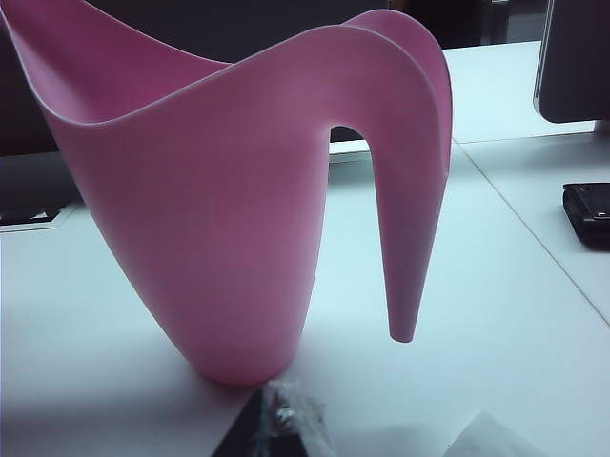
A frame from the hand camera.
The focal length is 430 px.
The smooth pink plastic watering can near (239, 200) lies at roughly 186 millimetres from the camera.
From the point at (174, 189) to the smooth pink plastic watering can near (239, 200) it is 27 millimetres.
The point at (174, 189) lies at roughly 177 millimetres from the camera.
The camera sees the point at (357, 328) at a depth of 319 millimetres.
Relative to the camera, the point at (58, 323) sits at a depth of 355 millimetres.
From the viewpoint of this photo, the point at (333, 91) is 165 millimetres away.
